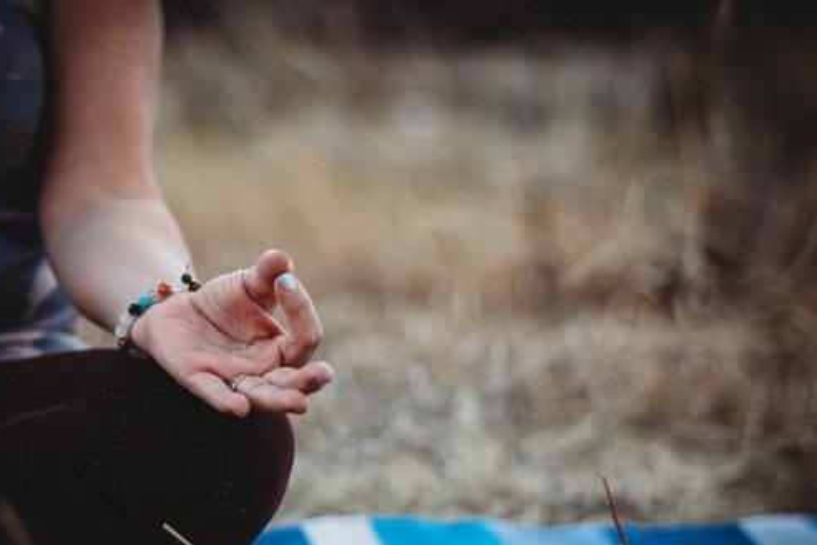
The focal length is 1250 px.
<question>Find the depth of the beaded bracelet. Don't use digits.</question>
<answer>seventy-seven centimetres</answer>
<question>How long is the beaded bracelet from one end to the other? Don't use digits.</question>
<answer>six centimetres</answer>
